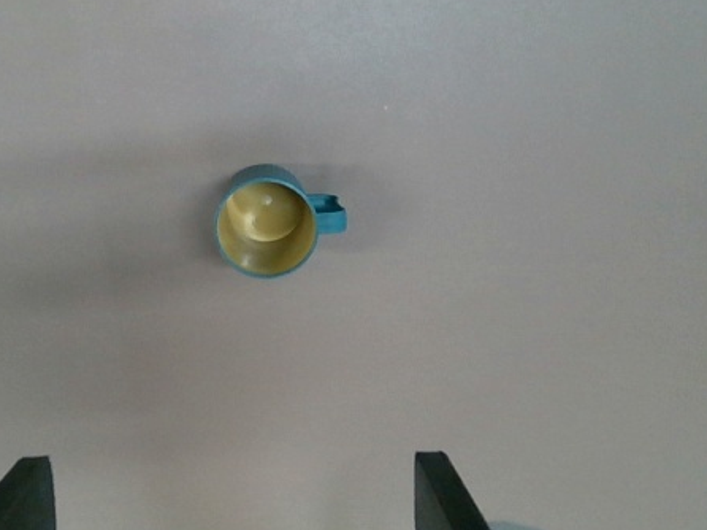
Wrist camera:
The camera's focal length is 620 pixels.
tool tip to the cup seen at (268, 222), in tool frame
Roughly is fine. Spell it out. One centimetre right, three centimetres up, forty-one centimetres forward
